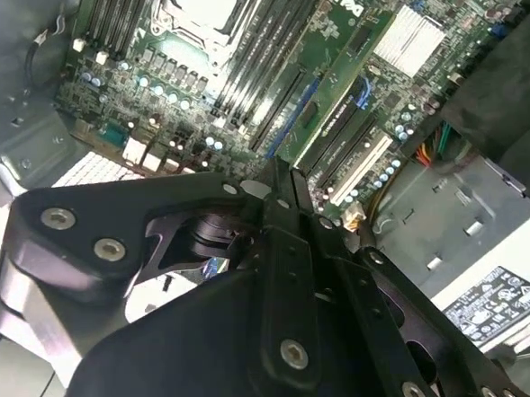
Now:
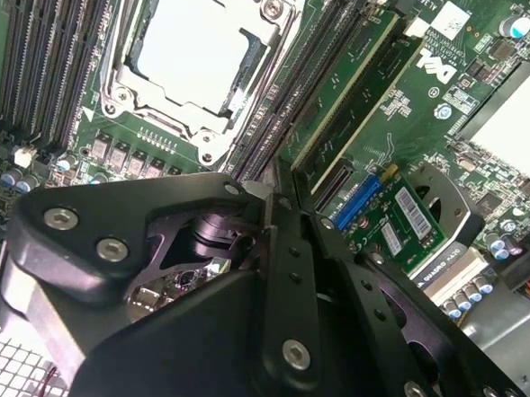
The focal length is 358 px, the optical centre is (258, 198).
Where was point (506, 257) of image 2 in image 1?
[405, 138]
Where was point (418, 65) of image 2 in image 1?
[341, 4]
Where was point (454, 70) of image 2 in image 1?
[362, 8]
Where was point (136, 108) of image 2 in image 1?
[173, 28]
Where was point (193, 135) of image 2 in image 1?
[206, 46]
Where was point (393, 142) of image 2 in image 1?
[329, 55]
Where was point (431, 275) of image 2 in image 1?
[339, 114]
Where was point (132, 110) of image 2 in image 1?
[170, 30]
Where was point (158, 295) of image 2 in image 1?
[178, 165]
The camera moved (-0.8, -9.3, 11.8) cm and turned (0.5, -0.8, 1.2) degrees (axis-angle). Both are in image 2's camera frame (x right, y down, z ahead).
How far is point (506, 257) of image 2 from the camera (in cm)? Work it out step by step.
In image 1: (405, 138)
Lens distortion: small
Without the rotation = (405, 138) rotated by (-0.5, 0.8, -1.2) degrees = (409, 138)
Shift in y = 138 − 257 = -119 px
Pixels from centre = 138 − 198 = -60 px
Depth = (focal length × move down − pixels from centre × move ahead) / shift = (358 × (-9.3) − (-60) × 11.8) / (-119) = (-3329.4 − (-708)) / (-119) = -2621.4 / (-119) = 22.0 cm
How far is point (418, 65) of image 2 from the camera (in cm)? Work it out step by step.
In image 1: (341, 4)
Lens distortion: small
Without the rotation = (341, 4) rotated by (-0.5, 0.8, -1.2) degrees = (342, 6)
Shift in x = 342 − 418 = -76 px
Pixels from centre = 342 − 258 = 84 px
Depth = (focal length × move right − pixels from centre × move ahead) / shift = (358 × (-0.8) − 84 × 11.8) / (-76) = (-286.4 − 991.2) / (-76) = -1277.6 / (-76) = 16.8 cm
